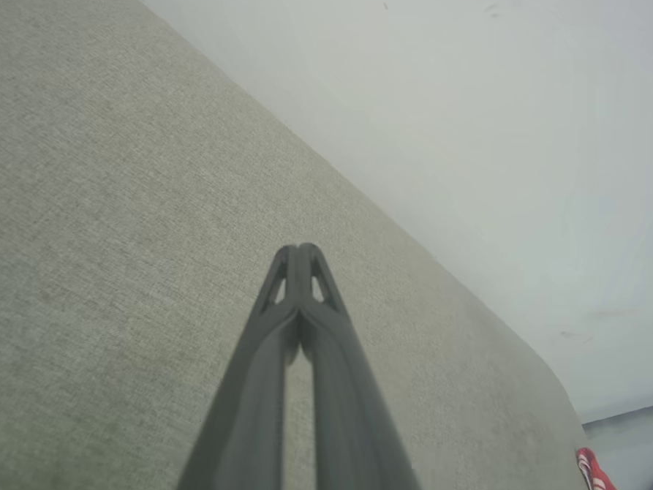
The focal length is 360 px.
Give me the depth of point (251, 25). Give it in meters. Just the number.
0.518
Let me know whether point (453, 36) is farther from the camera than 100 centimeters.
No
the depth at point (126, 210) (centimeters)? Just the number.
20.2
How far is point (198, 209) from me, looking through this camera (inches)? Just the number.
9.5
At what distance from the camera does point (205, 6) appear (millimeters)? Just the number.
506
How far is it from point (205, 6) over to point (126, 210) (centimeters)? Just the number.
45.6
